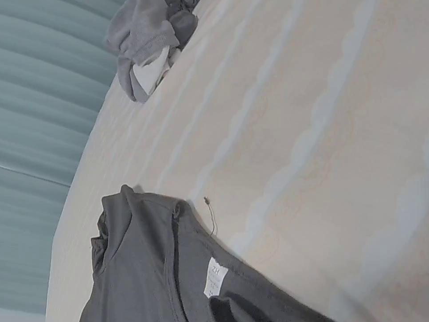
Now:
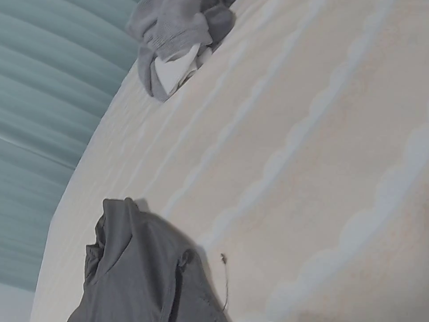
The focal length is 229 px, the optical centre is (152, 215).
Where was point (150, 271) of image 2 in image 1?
[151, 235]
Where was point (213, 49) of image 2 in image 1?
[181, 49]
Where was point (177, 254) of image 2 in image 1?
[171, 211]
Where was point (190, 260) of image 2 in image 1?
[182, 212]
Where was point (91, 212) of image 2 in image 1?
[91, 214]
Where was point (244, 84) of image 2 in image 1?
[208, 71]
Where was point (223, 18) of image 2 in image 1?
[186, 22]
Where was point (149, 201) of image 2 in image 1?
[142, 185]
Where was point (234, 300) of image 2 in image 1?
[221, 230]
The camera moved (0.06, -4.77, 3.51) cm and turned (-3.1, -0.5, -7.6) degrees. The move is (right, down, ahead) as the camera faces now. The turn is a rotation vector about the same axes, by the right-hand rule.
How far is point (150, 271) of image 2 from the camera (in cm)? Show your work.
Same point in image 1: (151, 235)
Lens distortion: small
Without the rotation = (151, 235) rotated by (3.1, 0.5, 7.6) degrees = (151, 222)
Disparity in y = 222 − 271 = -49 px
Pixels from centre = 222 − 215 = 7 px
Depth = (focal length × move down − pixels from centre × move ahead) ÷ disparity = (229 × (-4.77) − 7 × 3.51) ÷ (-49) = (-1092.33 − 24.57) ÷ (-49) = -1116.9 ÷ (-49) = 22.8 cm
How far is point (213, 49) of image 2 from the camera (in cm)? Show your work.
Same point in image 1: (181, 49)
Lens distortion: too large to triangulate
Depth by eye ≈ 29.9 cm
